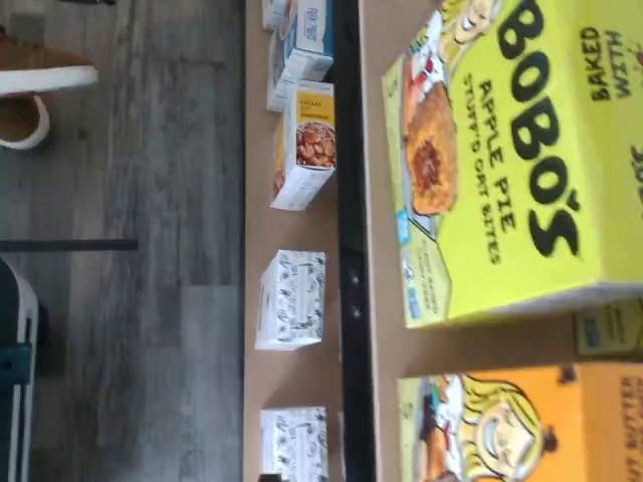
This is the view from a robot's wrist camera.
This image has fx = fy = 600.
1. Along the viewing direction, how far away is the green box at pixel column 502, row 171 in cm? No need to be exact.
25 centimetres
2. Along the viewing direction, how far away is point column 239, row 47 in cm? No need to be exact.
116 centimetres
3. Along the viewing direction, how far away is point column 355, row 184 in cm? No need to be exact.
38 centimetres
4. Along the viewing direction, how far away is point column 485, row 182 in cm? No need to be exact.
26 centimetres
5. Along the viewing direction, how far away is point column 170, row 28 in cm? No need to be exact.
114 centimetres
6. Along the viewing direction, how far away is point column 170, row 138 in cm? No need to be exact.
108 centimetres
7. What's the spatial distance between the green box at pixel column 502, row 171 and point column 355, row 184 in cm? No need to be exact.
15 centimetres
